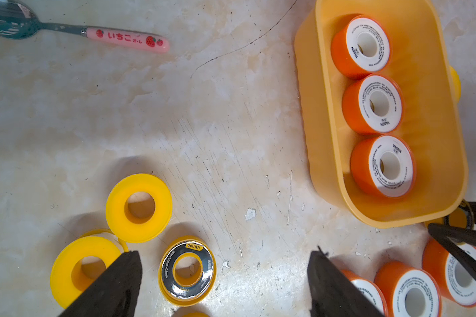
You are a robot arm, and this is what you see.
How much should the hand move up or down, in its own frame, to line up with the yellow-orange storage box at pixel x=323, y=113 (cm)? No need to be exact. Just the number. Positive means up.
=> 1
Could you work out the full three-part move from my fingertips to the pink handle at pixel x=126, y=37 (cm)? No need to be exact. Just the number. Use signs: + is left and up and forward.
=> 9, 7, 19
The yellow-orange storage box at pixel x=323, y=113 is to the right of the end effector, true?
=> yes
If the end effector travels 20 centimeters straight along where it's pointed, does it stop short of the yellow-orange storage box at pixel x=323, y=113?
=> no
